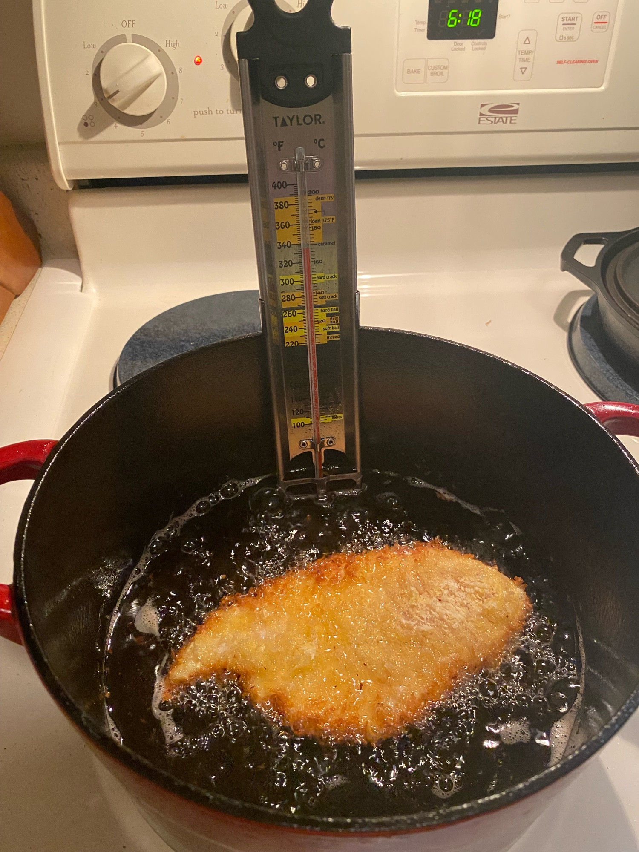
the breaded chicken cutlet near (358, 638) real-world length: 187 mm
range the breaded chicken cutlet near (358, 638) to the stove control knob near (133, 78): 361 mm
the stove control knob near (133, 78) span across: 47 mm
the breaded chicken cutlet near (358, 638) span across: 96 mm
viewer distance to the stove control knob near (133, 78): 515 mm
